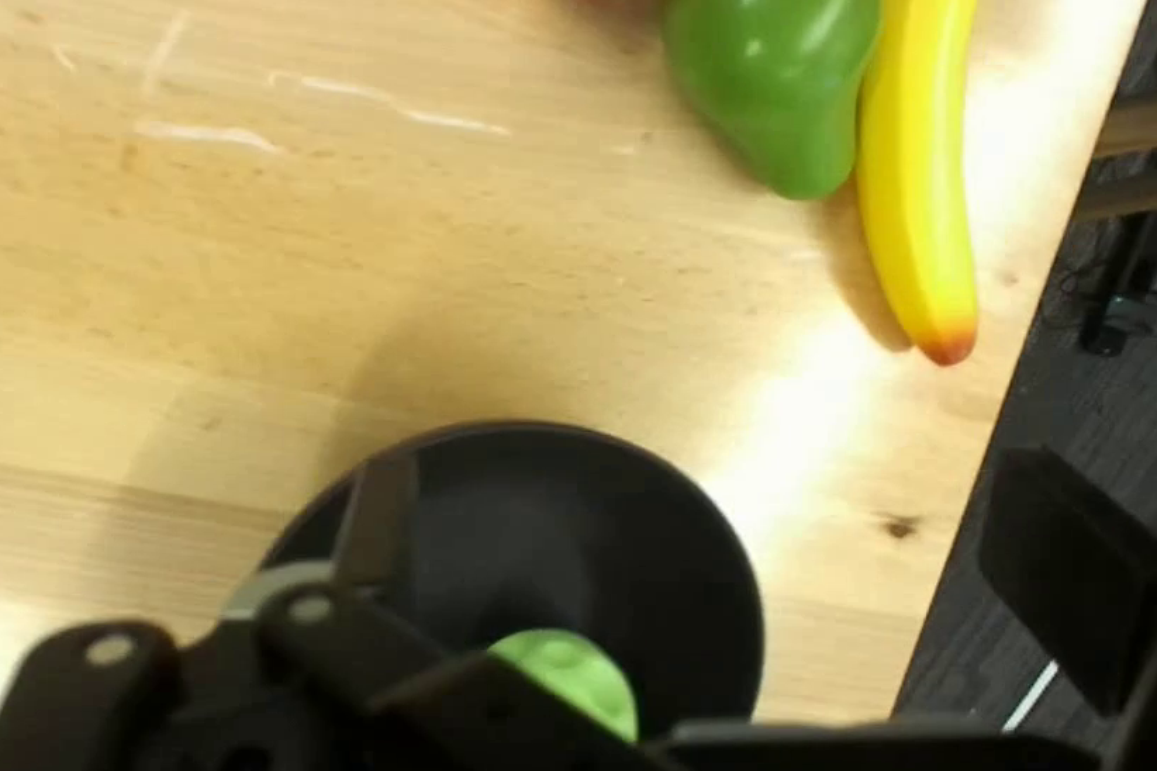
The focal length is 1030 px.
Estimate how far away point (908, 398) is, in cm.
40.6
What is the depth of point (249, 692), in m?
0.10
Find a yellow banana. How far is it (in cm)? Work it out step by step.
Pixel: (914, 87)
Edges: (858, 155), (962, 158)
Apparent size = sqrt((962 - 858)^2 + (158 - 155)^2) = 104 px
Actual size: about 3.4 cm
Depth = focal length * actual size / apparent size = 1030 * 3.4 / 104 = 33.7 cm
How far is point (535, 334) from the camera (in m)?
0.37
